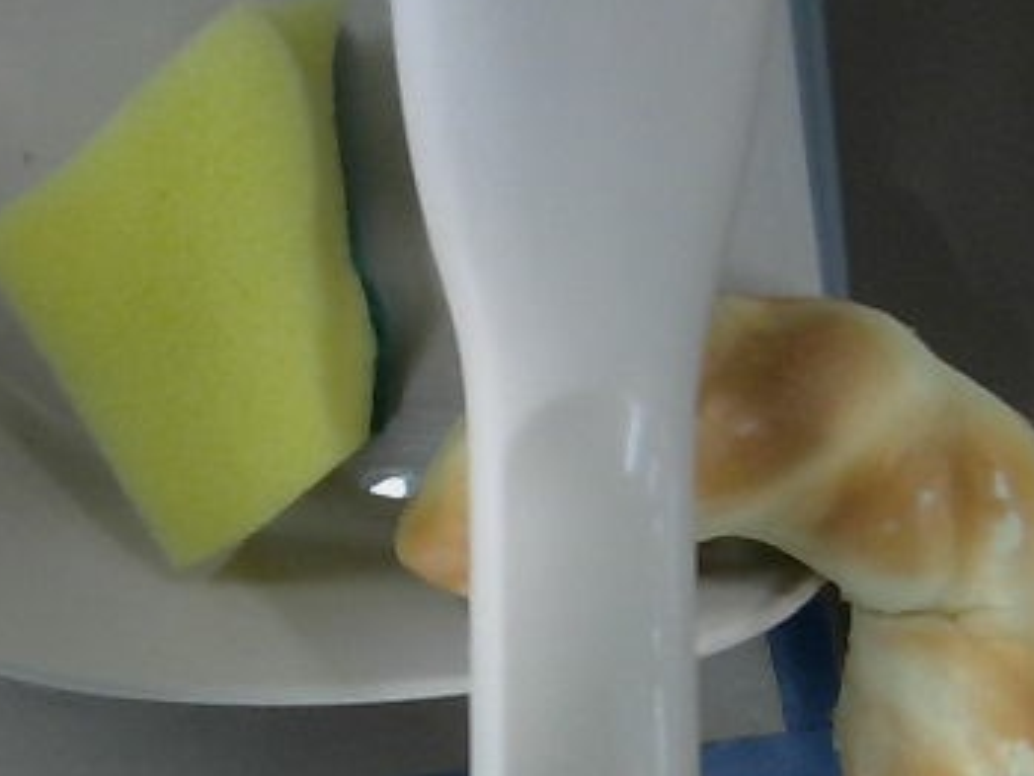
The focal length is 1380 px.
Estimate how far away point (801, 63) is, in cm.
19.4
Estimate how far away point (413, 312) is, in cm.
21.8
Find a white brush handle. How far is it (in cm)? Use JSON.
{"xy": [576, 13], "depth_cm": 11.2}
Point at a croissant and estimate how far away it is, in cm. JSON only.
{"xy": [851, 454], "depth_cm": 18.3}
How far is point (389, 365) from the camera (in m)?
0.221
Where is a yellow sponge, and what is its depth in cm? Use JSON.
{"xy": [173, 271], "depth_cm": 20.0}
